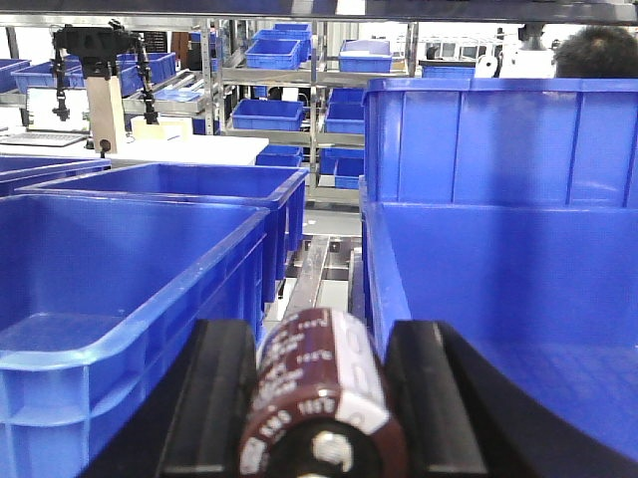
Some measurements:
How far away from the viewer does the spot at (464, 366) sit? The spot at (464, 366) has a depth from the camera of 9.6 cm.
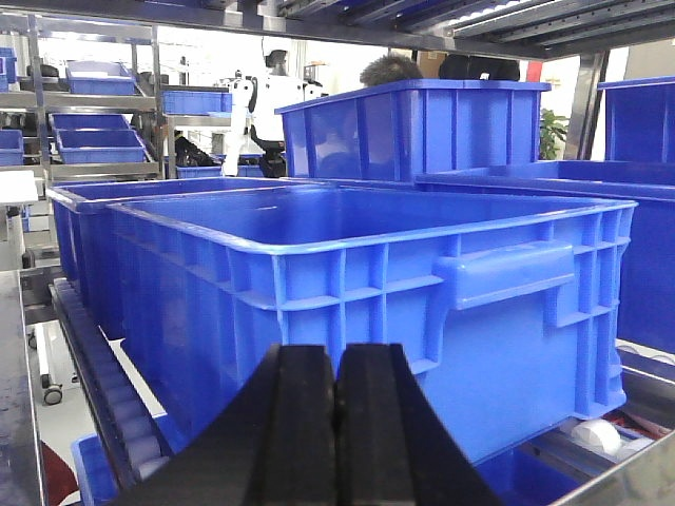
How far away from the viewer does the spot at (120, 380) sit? The spot at (120, 380) has a depth from the camera of 50.1 cm.
